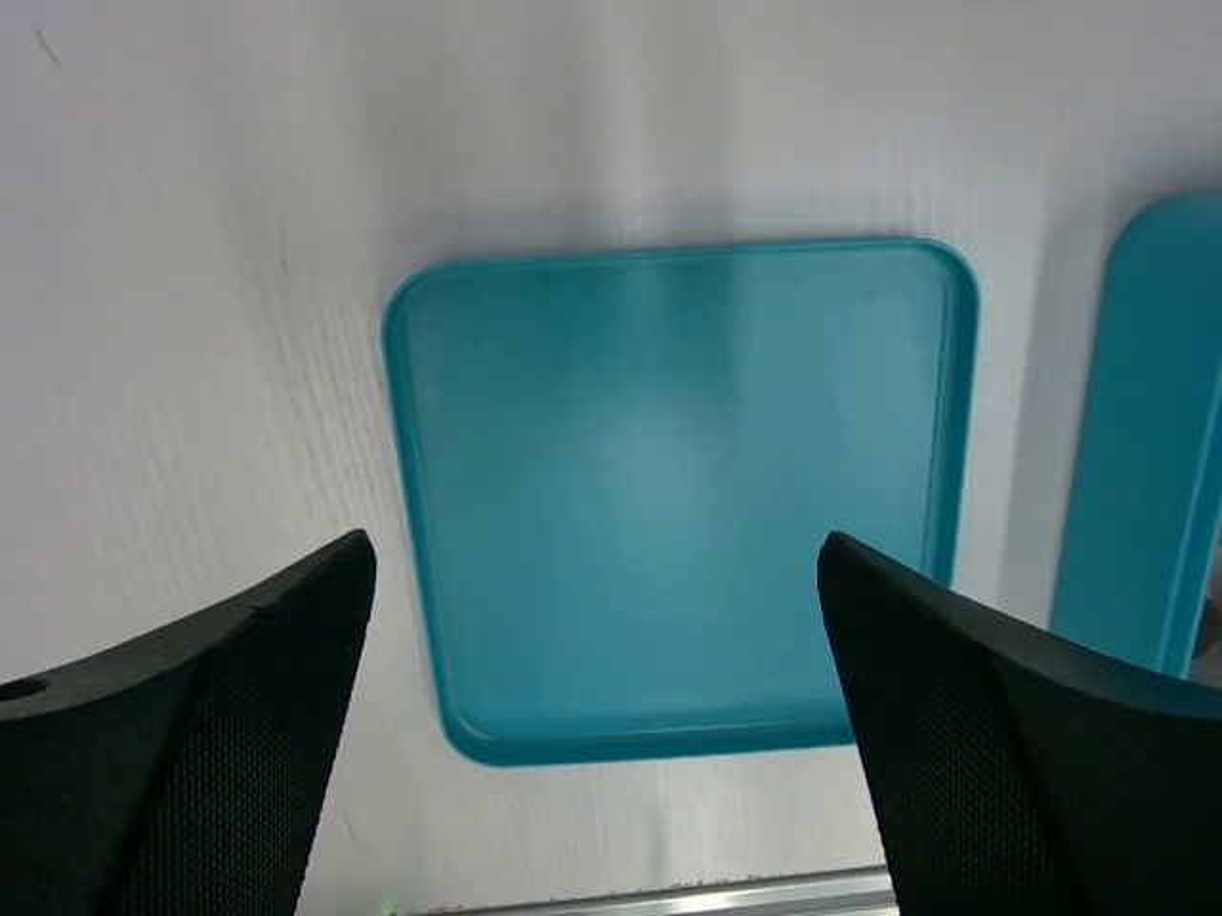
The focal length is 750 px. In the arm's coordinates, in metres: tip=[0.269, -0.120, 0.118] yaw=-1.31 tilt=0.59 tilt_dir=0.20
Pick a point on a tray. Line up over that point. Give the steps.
Tray: at (642, 434)
Going straight down, the gripper lands at: (585, 429)
Gap right in the image ≈ 0.018 m
Gap up in the image ≈ -0.001 m
Image right, in the arm's axes = (cos(yaw), sin(yaw)) = (cos(-1.31), sin(-1.31)) = (0.258, -0.966)
Image up, in the arm's axes = (-sin(yaw), cos(yaw)) = (0.966, 0.258)
Move = gap right × image right + gap up × image up = 0.018 × (0.258, -0.966) + (-0.001) × (0.966, 0.258) = (0.004, -0.018) m
Goal = tip + move = (0.269, -0.120) + (0.004, -0.018) = (0.273, -0.138) m
Length of the move = √(0.004² + (-0.018)²) = 0.018 m
Already lined up (within 0.02 m)? 0.018 < 0.02, so yes
